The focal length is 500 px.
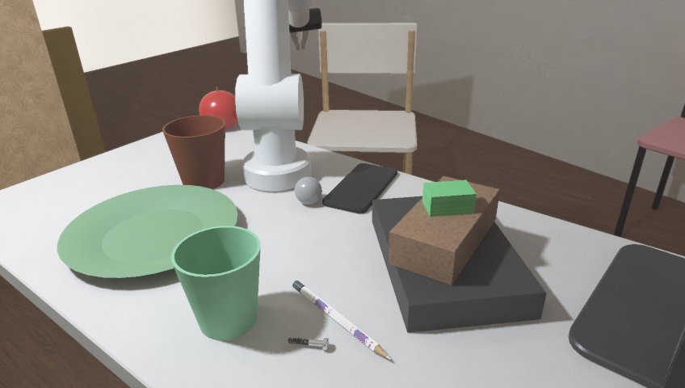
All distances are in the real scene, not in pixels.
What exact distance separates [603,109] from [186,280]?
2.664 m

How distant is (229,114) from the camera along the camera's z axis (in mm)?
958

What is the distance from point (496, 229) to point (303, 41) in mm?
702

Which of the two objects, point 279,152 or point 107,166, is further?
point 107,166

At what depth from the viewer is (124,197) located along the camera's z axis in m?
0.723

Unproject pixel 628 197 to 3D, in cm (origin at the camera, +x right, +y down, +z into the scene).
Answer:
(118.4, 1.5, 207.2)

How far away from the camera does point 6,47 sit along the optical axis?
67.45 inches

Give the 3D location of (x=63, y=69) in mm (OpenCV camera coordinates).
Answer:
(-1334, -597, 2395)

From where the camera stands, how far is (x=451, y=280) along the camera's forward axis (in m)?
0.503

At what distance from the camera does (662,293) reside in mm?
528

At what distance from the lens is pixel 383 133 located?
6.797ft

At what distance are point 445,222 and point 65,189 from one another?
601 millimetres

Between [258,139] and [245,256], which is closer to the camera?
[245,256]

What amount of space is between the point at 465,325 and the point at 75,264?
1.455 ft

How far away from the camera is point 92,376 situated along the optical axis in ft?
5.164

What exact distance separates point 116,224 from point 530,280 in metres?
0.530

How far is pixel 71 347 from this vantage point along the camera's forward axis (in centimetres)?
168.4

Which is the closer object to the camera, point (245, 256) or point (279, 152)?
point (245, 256)

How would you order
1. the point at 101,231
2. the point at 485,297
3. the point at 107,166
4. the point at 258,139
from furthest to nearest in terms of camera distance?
the point at 107,166, the point at 258,139, the point at 101,231, the point at 485,297

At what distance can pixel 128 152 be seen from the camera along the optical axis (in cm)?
90.8

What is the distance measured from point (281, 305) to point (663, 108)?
2484 millimetres

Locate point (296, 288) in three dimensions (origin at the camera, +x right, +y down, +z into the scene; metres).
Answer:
(-0.050, 0.105, 0.554)

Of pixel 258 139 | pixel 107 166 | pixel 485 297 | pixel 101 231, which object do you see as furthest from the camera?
pixel 107 166
